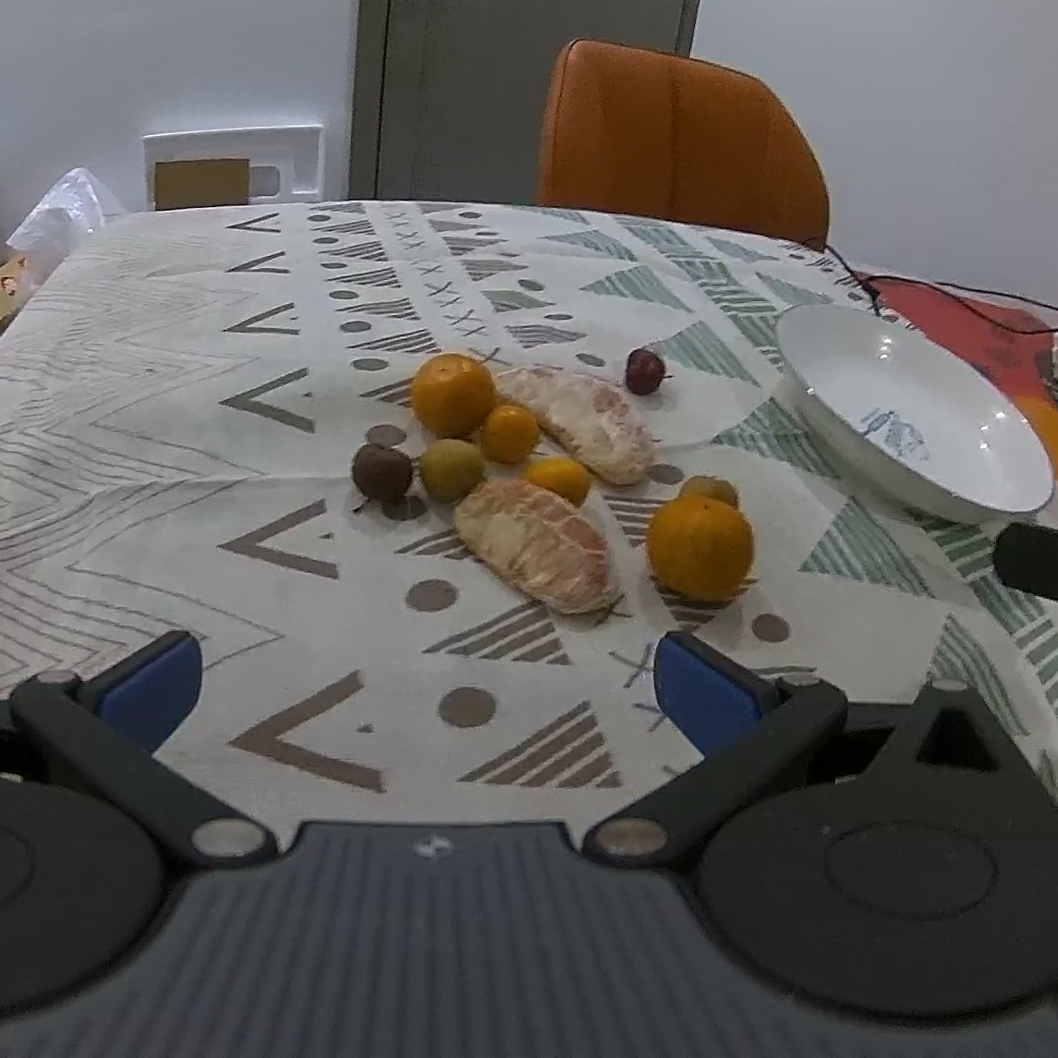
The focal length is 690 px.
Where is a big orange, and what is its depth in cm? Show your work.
Position in the image: (450, 388)
Opposite edges: (410, 395), (495, 395)
Apparent span = 495 - 410 = 85 px
Actual span ~ 3.8 cm
Distance = focal length * actual span / apparent span = 690 * 3.8 / 85 = 30.8 cm
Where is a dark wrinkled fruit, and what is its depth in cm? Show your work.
Position in the image: (379, 468)
Opposite edges: (352, 464), (410, 483)
Apparent span = sqrt((410 - 352)**2 + (483 - 464)**2) = 61 px
Actual span ~ 2.5 cm
Distance = focal length * actual span / apparent span = 690 * 2.5 / 61 = 28.3 cm
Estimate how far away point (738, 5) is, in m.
1.300
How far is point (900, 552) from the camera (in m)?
0.285
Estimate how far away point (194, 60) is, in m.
1.405
